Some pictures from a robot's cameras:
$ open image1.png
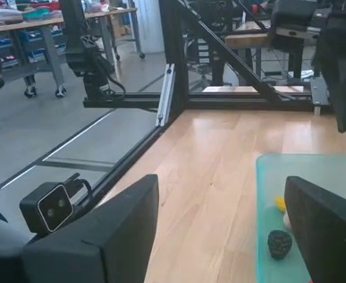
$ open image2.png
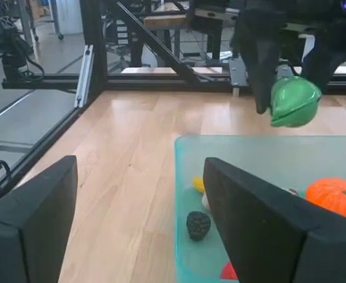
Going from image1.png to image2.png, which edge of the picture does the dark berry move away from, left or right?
right
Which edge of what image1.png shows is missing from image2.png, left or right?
left
